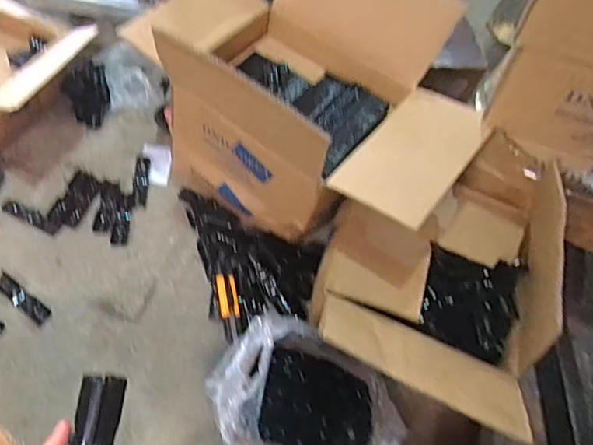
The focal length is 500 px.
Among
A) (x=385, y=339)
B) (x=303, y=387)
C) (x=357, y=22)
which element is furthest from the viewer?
(x=357, y=22)

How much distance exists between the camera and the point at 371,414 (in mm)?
766

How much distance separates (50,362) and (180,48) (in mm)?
534

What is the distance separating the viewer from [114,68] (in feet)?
3.652

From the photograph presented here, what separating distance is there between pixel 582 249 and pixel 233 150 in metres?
0.636

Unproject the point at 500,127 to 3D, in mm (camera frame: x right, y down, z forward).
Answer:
(300, -146, 850)

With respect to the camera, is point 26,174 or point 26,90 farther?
point 26,174

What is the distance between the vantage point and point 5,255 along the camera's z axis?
2.747ft

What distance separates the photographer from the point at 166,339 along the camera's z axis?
822mm

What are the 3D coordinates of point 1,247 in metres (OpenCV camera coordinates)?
(-0.546, 0.048, 0.843)

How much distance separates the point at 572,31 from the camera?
691mm

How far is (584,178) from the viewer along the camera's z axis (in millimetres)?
850

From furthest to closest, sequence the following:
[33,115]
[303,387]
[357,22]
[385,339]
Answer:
1. [33,115]
2. [357,22]
3. [303,387]
4. [385,339]

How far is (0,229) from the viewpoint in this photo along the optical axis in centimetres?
85.9

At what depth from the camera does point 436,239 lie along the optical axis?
2.884 ft

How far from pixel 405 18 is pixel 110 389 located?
74.2cm

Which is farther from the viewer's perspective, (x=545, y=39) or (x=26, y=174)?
(x=26, y=174)

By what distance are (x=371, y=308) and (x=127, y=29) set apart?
0.609 metres

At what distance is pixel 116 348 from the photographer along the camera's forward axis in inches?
31.12

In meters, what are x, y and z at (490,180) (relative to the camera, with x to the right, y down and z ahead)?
(0.311, -0.071, 0.928)

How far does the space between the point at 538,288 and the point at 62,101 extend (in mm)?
948

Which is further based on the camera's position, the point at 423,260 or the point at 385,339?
the point at 423,260

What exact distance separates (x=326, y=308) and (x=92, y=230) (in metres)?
0.478
